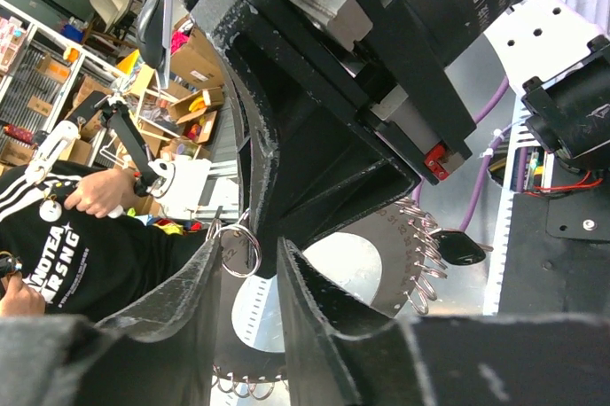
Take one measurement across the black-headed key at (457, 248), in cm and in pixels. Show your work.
Actual size ~ 1.9 cm
Endpoints: (449, 262), (466, 233)
Size in the image = sqrt((466 - 449)**2 + (262 - 233)**2) = 34 px
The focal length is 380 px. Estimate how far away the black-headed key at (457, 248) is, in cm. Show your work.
Depth = focal length * actual size / size in the image = 380 * 1.9 / 34 = 21.2 cm
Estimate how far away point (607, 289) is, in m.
0.346
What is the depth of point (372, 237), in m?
0.195
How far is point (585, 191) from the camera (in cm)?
37.7
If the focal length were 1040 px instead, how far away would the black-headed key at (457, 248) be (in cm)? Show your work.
Depth = focal length * actual size / size in the image = 1040 * 1.9 / 34 = 58.1 cm
